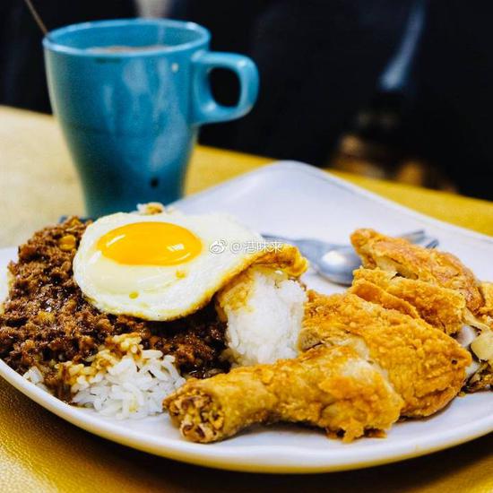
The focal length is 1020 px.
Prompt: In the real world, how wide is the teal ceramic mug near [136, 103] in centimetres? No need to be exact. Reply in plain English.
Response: Around 10 centimeters across.

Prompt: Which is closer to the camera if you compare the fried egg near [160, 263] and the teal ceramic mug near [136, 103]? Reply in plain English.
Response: Looks like the fried egg.

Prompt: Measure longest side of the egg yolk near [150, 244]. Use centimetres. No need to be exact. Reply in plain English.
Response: Roughly 5 centimeters.

